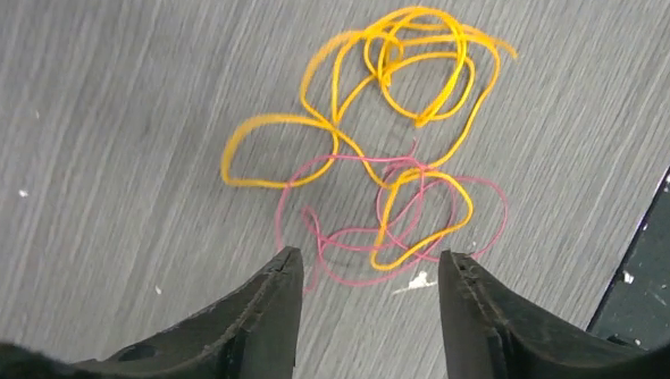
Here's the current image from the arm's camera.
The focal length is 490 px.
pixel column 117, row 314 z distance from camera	24.5 cm.
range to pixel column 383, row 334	25.1 cm.
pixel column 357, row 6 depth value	22.5 cm.
